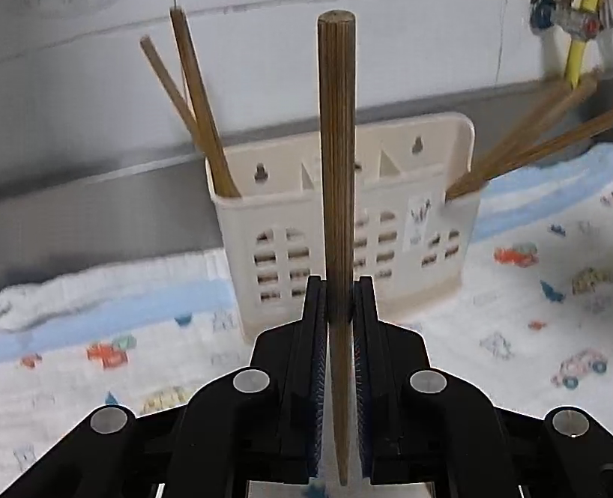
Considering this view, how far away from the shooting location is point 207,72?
0.350m

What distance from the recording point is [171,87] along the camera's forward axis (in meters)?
0.264

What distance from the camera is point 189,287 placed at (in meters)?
0.401

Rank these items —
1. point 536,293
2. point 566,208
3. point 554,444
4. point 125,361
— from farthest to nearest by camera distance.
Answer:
1. point 566,208
2. point 536,293
3. point 125,361
4. point 554,444

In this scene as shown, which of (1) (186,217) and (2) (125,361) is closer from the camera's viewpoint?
(2) (125,361)

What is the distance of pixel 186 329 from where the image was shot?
0.373 m

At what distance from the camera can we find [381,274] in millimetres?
338

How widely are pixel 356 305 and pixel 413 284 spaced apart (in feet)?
0.840

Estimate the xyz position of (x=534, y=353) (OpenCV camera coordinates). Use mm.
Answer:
(179, 90, 333)

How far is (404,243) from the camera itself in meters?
0.323

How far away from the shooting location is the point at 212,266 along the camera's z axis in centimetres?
41.5

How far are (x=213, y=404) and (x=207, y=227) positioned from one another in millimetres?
339

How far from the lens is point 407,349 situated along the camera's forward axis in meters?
0.097

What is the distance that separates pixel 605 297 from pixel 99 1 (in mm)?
497

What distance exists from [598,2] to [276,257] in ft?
1.629

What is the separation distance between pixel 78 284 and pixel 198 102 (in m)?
0.208

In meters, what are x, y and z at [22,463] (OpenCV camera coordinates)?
(-0.210, 0.168, 0.269)

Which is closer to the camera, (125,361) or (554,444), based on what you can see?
(554,444)

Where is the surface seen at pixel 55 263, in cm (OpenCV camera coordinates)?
(-22.6, 2.1, 37.4)

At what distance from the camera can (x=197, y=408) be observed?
0.079 meters

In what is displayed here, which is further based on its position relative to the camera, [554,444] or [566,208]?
[566,208]

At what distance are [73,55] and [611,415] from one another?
493 millimetres

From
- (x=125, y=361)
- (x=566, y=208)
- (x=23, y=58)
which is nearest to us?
(x=23, y=58)
